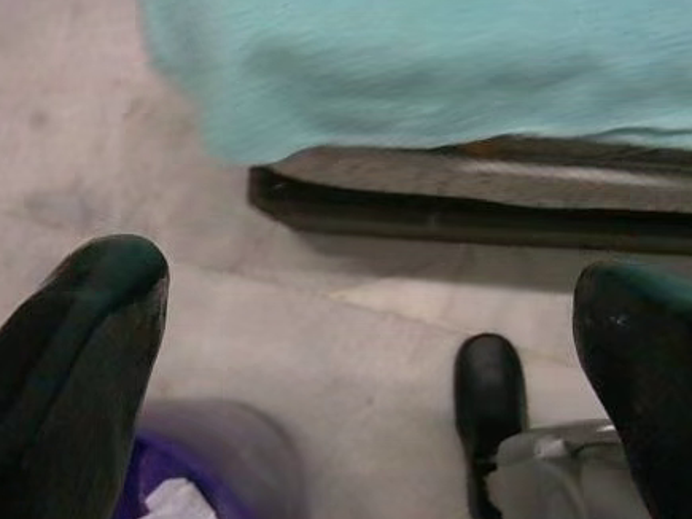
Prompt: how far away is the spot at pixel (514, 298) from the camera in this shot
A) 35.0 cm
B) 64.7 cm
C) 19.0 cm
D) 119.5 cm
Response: B)

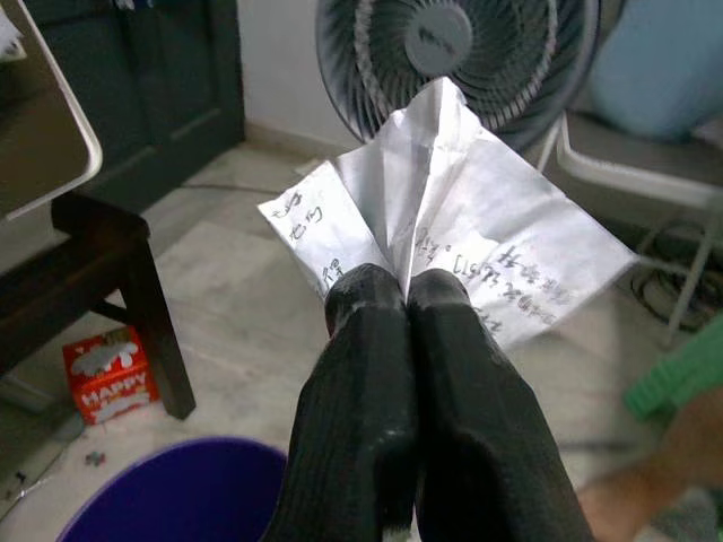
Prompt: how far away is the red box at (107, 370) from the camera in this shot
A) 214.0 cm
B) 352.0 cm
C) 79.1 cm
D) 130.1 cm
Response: C)

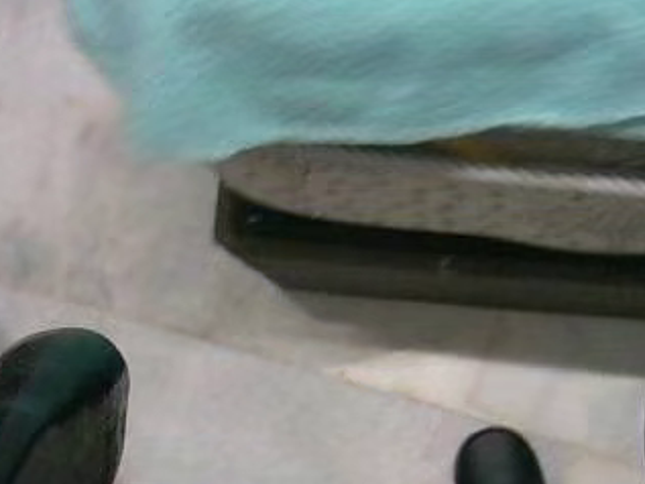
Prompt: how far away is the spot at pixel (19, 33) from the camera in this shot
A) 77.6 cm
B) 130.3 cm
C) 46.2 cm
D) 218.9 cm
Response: A)

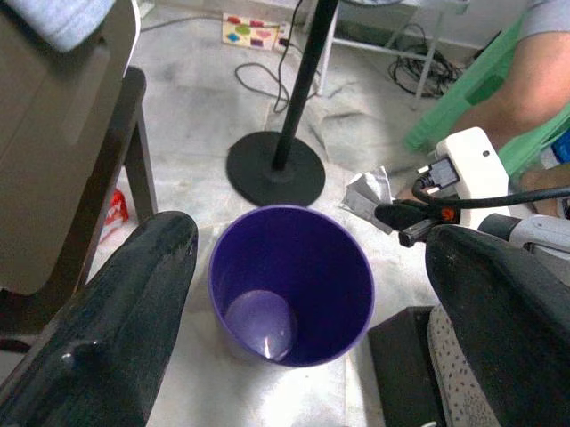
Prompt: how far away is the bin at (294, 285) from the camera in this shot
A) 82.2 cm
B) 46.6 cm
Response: A)

